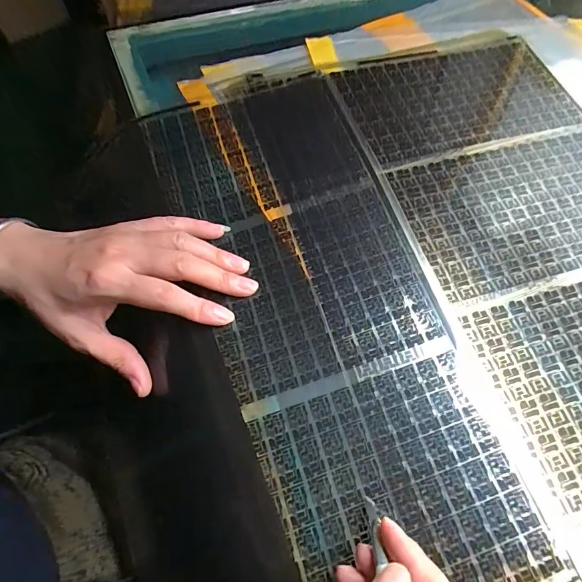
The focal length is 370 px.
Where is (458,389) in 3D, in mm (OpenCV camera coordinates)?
(108, 64, 226)

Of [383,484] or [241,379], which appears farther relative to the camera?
[241,379]

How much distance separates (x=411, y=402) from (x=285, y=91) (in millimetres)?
305

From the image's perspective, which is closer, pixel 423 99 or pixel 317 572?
pixel 317 572

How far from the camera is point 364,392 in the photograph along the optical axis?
0.232 m

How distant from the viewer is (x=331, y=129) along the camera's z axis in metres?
0.341

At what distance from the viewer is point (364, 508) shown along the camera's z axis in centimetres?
20.3

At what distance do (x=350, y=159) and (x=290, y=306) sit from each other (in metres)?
0.141

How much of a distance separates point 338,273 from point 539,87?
1.016 feet

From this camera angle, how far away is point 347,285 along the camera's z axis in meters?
0.269

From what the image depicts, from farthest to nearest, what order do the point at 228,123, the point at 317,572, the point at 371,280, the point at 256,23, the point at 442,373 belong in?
the point at 256,23, the point at 228,123, the point at 371,280, the point at 442,373, the point at 317,572

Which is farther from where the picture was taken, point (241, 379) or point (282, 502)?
point (241, 379)

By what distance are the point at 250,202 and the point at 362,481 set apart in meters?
0.224

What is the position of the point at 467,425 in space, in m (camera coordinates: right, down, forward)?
(0.109, 0.083, 0.216)

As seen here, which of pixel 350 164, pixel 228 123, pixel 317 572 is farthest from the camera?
pixel 228 123

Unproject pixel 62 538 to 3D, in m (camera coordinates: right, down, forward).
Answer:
(-0.183, 0.202, 0.312)

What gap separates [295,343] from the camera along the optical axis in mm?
254

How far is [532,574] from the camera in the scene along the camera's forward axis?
18.0cm

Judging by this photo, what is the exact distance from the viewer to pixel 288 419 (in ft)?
0.751

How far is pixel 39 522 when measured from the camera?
0.315m

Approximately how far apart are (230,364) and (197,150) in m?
0.204

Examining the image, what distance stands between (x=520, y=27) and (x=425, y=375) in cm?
45.2

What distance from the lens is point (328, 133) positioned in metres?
0.339
